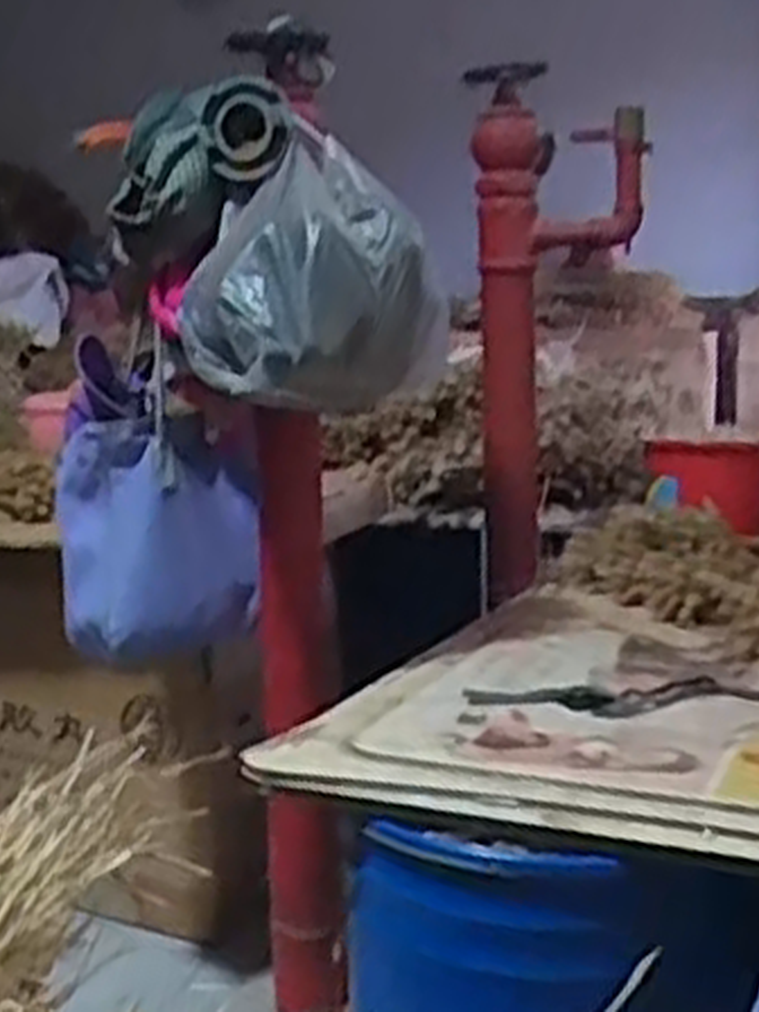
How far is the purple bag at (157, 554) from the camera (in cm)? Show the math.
Edges: (149, 416), (149, 662)
Real span: about 28.8 cm
Apparent span = 662 - 416 = 246 px
Focal length: about 1410 px
Distance from the camera = focal length * real span / apparent span = 1410 * 28.8 / 246 = 165.1 cm
